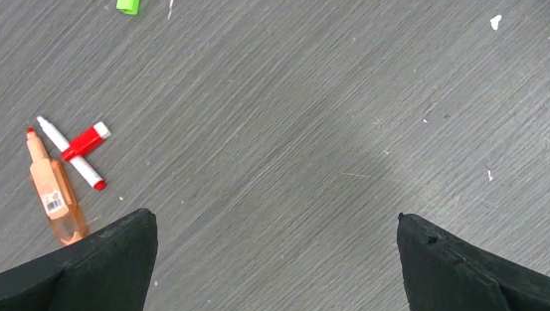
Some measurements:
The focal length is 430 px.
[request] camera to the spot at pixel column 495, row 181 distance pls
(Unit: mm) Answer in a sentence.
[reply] The distance between the lens and the spot at pixel column 495, row 181 is 290 millimetres.
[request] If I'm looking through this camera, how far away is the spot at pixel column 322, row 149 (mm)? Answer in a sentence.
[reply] The distance between the camera and the spot at pixel column 322, row 149 comes out to 315 millimetres.
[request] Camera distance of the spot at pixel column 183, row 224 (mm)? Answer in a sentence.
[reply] The distance between the lens and the spot at pixel column 183, row 224 is 334 millimetres.
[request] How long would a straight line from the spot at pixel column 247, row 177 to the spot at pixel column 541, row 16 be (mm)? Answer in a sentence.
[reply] distance from the spot at pixel column 247, row 177 to the spot at pixel column 541, row 16 is roughly 233 millimetres
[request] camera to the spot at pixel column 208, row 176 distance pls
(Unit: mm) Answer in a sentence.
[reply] The scene depth at the spot at pixel column 208, row 176 is 331 millimetres.
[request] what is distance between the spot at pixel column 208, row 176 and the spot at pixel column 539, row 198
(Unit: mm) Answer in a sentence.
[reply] Between the spot at pixel column 208, row 176 and the spot at pixel column 539, row 198, the distance is 235 millimetres.
